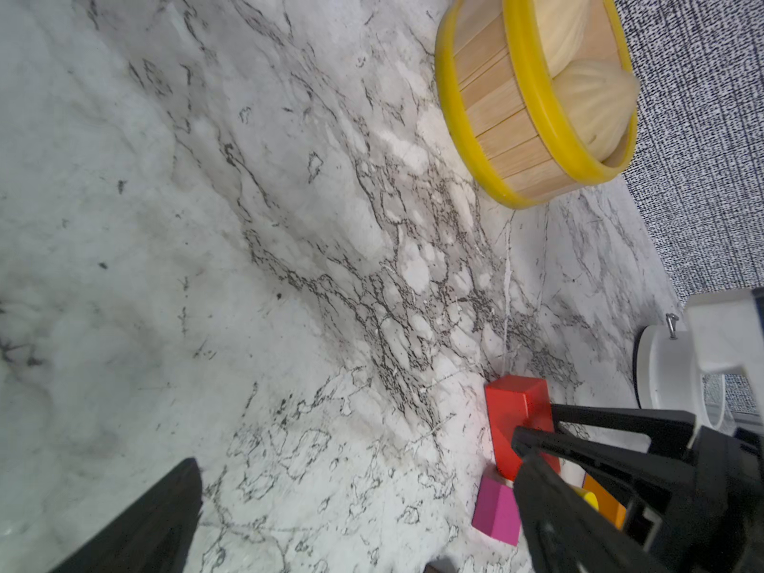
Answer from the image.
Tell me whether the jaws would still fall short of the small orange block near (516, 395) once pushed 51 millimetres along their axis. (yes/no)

Yes

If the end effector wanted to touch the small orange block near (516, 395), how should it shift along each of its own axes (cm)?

You'd move 10.5 centimetres right, 5.9 centimetres down and 9.5 centimetres forward.

